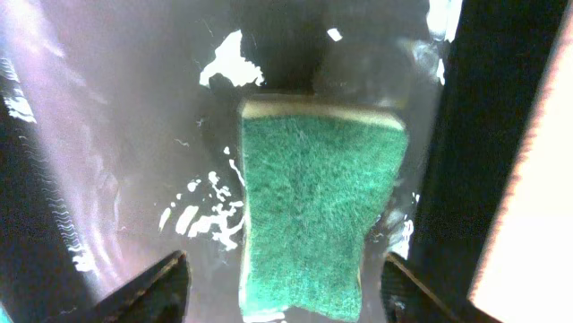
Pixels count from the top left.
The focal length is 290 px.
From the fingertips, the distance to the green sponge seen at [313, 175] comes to 0.03 m.
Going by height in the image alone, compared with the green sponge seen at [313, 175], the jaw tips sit lower.
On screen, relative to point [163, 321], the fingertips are higher.
